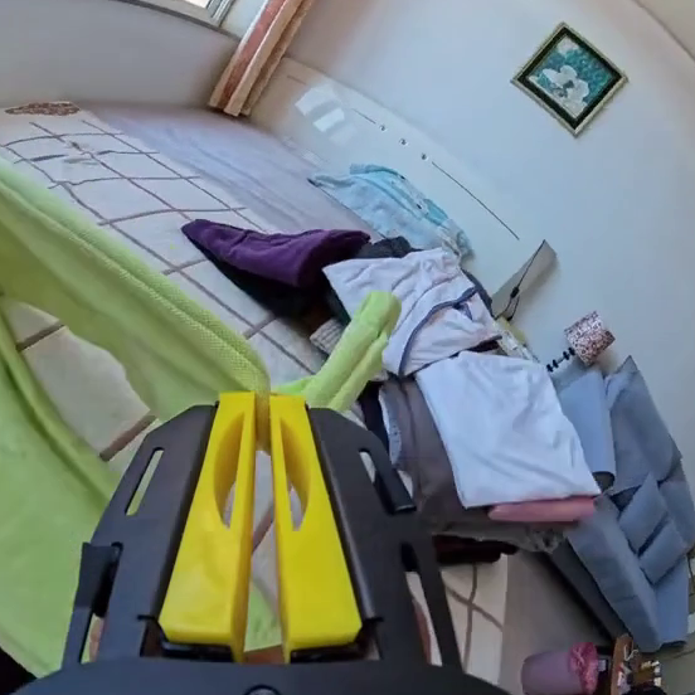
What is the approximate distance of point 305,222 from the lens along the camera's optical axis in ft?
3.857

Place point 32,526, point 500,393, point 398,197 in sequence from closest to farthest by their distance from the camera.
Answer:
1. point 32,526
2. point 500,393
3. point 398,197

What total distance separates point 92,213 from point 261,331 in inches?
17.14

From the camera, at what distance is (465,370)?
53.0 cm

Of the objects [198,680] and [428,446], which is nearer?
[198,680]

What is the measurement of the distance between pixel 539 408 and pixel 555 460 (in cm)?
10.3

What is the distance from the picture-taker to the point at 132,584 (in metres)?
0.048

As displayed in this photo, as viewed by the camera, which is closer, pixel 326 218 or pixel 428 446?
pixel 428 446

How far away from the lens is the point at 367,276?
61.7cm

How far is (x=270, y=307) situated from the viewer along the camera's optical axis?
0.682 m

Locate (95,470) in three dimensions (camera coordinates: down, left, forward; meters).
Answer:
(0.106, 0.239, 0.260)

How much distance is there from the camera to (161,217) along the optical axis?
0.705m

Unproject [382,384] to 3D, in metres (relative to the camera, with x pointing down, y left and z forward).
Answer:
(0.061, -0.060, 0.607)

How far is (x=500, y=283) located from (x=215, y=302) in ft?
6.125

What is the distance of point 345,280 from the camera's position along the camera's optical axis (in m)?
0.599

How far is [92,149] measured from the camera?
783 mm

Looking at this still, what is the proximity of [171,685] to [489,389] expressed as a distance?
0.533 meters

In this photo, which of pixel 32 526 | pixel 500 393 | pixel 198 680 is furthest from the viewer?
pixel 500 393

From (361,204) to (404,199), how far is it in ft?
0.763

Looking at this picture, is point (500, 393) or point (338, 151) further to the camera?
point (338, 151)

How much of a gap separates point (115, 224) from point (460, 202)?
1863 millimetres

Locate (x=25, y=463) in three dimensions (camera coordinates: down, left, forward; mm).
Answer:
(92, 303, 226)

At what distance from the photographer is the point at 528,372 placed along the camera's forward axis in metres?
0.588
